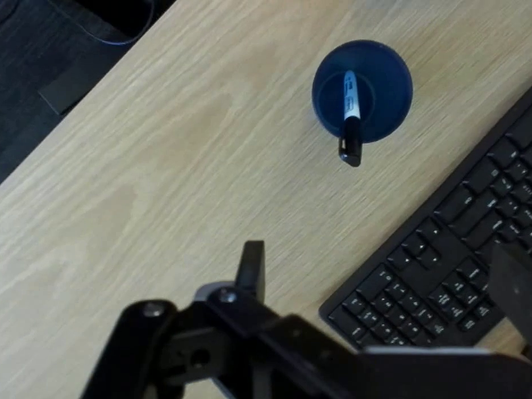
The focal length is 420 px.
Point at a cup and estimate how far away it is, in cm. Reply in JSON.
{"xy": [381, 94], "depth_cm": 31.1}
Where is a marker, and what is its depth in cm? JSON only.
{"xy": [352, 115], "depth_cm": 30.4}
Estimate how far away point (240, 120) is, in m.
0.395
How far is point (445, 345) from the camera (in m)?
0.428
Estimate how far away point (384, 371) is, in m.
0.082
